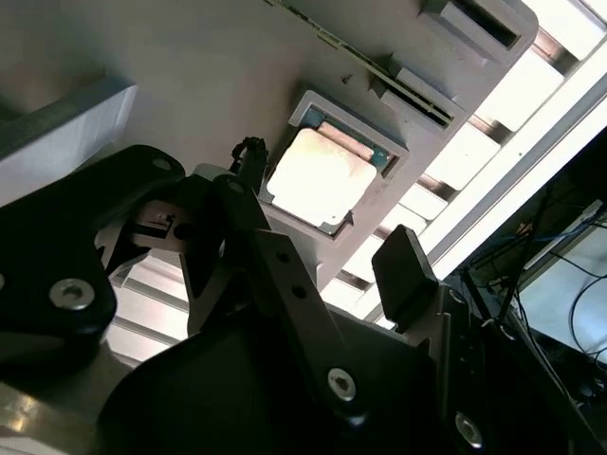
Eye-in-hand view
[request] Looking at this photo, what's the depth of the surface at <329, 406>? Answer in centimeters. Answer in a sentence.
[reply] The camera is separated from the surface at <329, 406> by 6.1 cm.
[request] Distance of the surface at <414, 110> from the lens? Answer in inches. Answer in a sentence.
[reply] Looking through the camera, the surface at <414, 110> is about 6.0 in away.
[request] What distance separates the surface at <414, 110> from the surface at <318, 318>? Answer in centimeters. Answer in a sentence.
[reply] A straight line from the surface at <414, 110> to the surface at <318, 318> would be 10.8 cm long.
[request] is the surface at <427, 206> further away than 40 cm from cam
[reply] No.
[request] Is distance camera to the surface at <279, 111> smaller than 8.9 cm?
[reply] No.
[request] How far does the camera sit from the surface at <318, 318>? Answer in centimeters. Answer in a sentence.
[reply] Looking through the camera, the surface at <318, 318> is about 7.8 cm away.
